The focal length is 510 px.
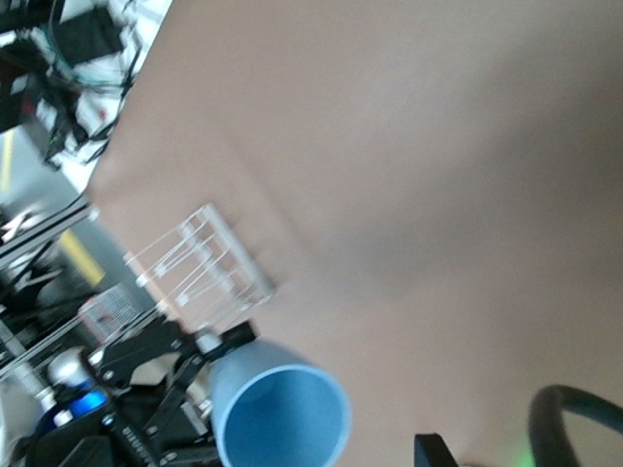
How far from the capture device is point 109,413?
36.0 centimetres

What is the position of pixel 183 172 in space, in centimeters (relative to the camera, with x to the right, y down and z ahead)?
(-25.1, -11.8, 99.7)

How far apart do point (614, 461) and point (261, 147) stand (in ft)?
2.260

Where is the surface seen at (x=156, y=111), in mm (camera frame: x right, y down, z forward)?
(-288, -226, 950)

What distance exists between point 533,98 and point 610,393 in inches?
15.47

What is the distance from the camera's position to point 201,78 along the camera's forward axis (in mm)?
826

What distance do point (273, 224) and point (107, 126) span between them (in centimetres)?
44.8

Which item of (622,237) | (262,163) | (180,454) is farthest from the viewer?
(262,163)

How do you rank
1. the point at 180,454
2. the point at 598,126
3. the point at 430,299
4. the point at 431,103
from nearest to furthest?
the point at 180,454 → the point at 598,126 → the point at 431,103 → the point at 430,299

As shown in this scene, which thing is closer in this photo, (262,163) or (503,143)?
(503,143)

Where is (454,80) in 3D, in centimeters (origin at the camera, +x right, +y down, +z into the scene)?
(15.6, -16.8, 57.1)

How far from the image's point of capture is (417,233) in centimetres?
71.3

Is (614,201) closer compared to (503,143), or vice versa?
(614,201)

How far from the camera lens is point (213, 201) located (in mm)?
985

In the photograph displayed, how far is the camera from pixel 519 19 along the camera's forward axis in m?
0.501

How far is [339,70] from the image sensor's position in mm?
657

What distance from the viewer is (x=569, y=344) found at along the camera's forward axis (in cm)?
64.9

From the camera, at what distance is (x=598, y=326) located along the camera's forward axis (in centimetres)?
61.2

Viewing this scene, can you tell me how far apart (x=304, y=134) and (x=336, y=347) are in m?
0.429

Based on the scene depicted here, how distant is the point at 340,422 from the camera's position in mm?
347

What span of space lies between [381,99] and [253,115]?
0.237 meters

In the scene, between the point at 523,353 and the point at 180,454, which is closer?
the point at 180,454

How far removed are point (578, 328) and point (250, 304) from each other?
0.634m
